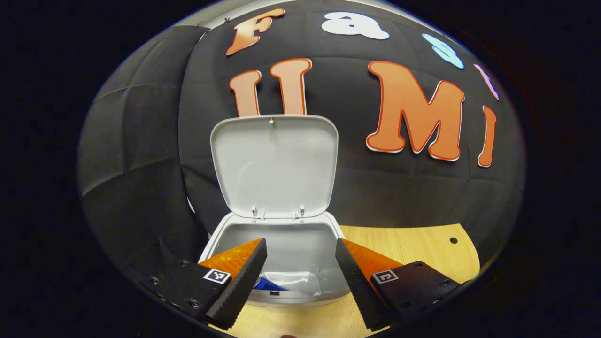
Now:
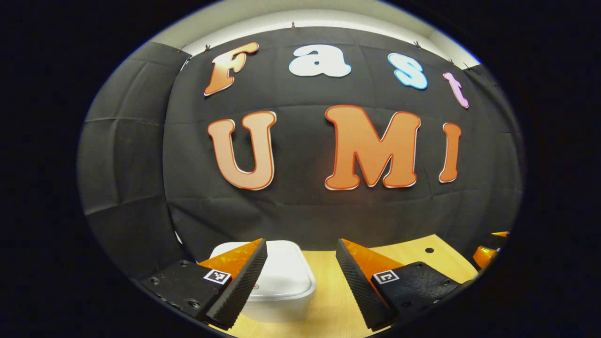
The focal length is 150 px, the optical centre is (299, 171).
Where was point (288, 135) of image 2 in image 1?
[325, 84]
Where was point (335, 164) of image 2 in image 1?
[379, 120]
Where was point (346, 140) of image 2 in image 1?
[393, 95]
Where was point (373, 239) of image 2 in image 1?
[406, 217]
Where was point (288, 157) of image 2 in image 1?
[324, 109]
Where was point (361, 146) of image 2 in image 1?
[408, 104]
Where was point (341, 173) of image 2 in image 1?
[385, 132]
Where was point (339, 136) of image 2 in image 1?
[385, 89]
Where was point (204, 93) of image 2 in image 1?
[227, 52]
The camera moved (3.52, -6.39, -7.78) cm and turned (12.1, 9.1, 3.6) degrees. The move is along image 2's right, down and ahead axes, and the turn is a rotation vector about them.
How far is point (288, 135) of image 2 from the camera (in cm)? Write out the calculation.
Match in image 1: (325, 84)
Lens distortion: too large to triangulate
Depth by eye ≈ 49.5 cm
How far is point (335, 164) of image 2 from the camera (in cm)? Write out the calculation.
Match in image 1: (379, 120)
Lens distortion: too large to triangulate
Depth by eye ≈ 49.6 cm
